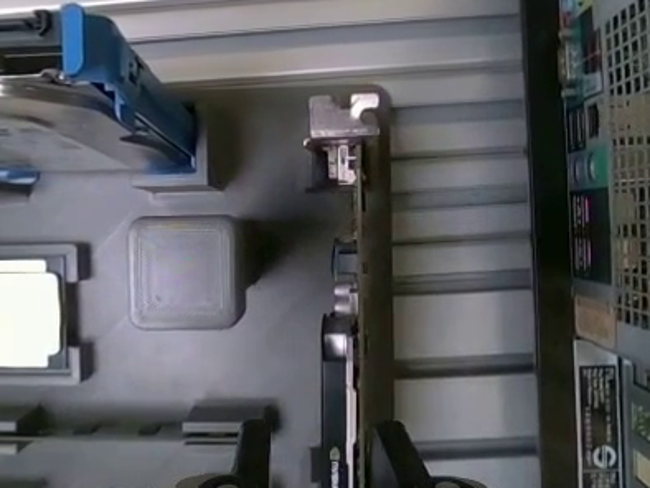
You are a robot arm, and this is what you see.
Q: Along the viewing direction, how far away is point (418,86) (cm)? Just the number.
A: 30.3
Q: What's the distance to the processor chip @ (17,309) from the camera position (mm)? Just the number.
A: 283
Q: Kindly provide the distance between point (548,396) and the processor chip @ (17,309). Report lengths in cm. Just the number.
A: 23.9
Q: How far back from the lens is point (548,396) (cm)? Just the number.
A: 29.2
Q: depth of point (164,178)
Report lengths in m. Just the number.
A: 0.274
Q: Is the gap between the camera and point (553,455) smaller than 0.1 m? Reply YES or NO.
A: NO
